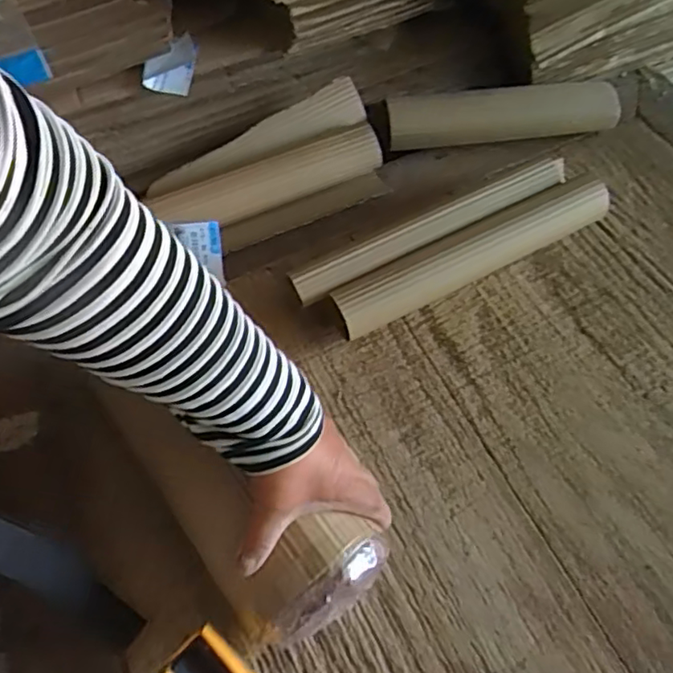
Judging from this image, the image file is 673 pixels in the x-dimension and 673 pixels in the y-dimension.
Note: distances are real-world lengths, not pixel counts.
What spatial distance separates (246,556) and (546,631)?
0.272 meters

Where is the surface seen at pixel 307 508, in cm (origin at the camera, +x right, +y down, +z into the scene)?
(-2.2, 13.0, 45.0)

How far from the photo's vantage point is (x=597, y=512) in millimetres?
558

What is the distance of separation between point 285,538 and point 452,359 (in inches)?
11.42

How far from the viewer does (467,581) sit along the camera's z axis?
0.533 meters

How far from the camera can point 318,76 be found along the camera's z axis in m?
0.779

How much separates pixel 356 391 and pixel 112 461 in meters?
0.273

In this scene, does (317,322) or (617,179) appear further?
(617,179)

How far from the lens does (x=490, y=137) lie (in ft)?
2.594

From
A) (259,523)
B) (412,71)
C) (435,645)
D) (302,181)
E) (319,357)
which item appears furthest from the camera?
(412,71)

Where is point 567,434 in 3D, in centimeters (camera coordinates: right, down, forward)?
(23.1, 9.7, 59.8)

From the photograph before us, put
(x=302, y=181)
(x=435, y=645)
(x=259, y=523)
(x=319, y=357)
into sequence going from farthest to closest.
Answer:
(x=302, y=181), (x=319, y=357), (x=435, y=645), (x=259, y=523)

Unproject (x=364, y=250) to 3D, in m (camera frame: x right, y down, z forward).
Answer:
(0.030, -0.094, 0.649)

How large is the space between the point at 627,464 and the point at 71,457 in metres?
0.568

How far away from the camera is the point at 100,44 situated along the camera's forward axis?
0.687 metres

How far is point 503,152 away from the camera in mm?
800

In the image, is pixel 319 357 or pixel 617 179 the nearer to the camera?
pixel 319 357

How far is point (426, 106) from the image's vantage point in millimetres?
763

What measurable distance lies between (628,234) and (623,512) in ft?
1.136

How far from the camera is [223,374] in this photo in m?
0.380

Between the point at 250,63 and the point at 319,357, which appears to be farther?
the point at 250,63

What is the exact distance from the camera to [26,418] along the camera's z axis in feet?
2.047

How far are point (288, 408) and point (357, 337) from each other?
0.239 metres
